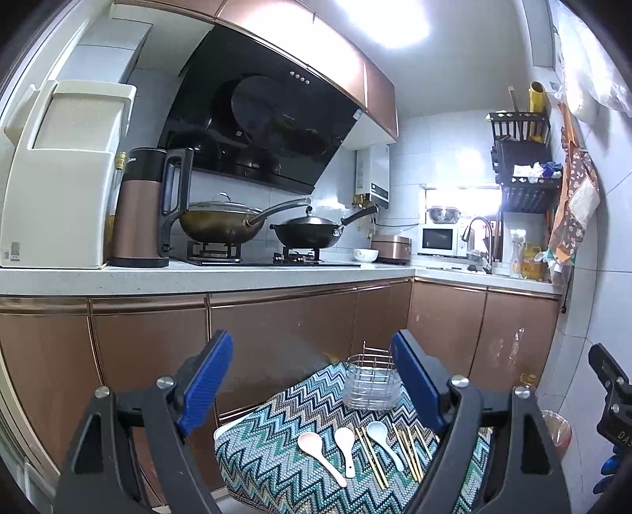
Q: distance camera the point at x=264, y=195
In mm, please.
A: Depth: 1229 mm.
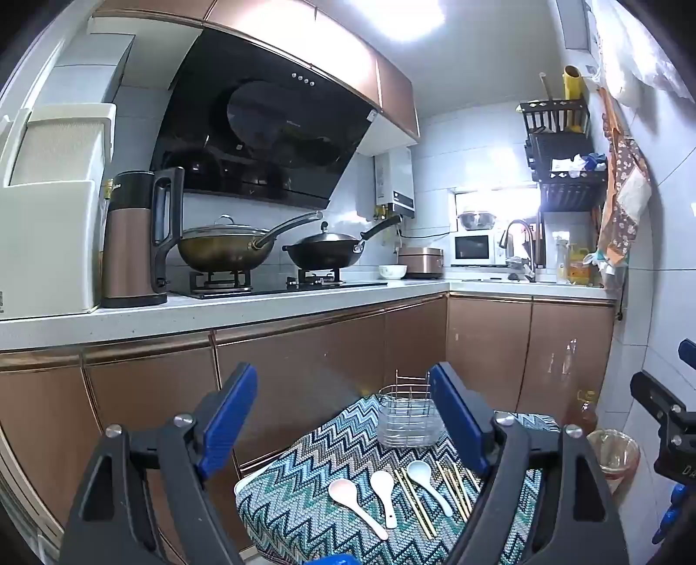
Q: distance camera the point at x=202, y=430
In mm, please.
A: Depth: 76 mm.
